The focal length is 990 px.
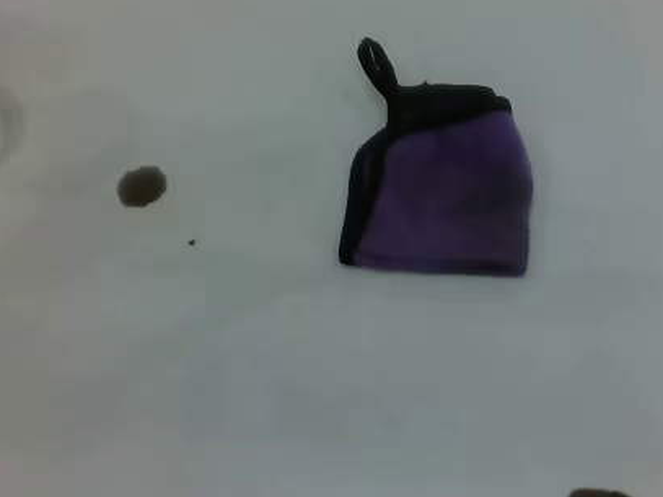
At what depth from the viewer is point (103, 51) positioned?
0.693m

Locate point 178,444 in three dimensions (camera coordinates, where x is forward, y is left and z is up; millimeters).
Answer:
(521, 81, -103)

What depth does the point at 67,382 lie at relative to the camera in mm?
550

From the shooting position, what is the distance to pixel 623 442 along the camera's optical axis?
49.2 cm

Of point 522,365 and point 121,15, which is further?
point 121,15

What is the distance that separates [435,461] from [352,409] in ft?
0.172

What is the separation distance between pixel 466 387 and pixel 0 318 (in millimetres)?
271

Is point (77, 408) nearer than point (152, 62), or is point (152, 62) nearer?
point (77, 408)

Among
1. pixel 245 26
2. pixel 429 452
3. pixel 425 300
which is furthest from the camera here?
pixel 245 26

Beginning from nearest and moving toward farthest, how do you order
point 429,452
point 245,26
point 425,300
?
point 429,452 → point 425,300 → point 245,26

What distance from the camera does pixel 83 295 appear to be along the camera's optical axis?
22.87 inches

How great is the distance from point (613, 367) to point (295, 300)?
17.7 centimetres

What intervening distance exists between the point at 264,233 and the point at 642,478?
0.828ft

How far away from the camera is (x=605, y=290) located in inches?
21.32

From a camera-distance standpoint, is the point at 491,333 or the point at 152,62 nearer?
the point at 491,333

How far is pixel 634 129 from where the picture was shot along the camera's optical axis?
23.69 inches

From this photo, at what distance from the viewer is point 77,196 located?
623 mm

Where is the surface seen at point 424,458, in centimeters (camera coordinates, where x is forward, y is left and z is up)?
(50.0, -4.7, -10.7)

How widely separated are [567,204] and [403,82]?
14.0 cm

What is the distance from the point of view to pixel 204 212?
604mm

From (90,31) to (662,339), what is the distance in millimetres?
437

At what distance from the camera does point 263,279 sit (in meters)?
0.573

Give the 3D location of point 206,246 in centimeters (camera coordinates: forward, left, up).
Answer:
(59.0, 7.4, 0.1)
